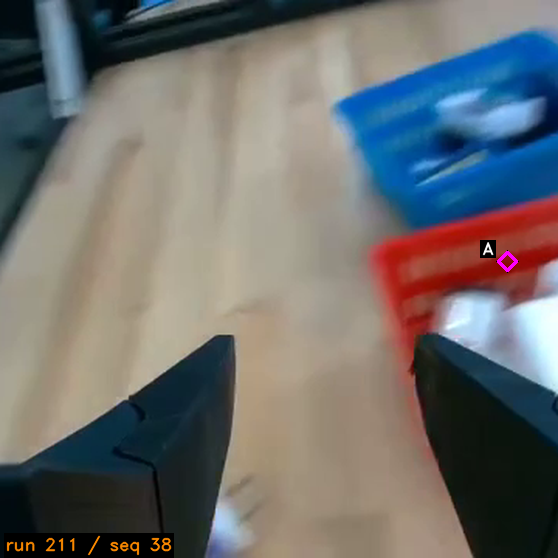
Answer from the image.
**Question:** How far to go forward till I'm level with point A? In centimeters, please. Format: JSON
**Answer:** {"result_cm": 14.0}

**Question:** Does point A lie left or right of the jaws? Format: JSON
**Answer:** {"result": "right"}

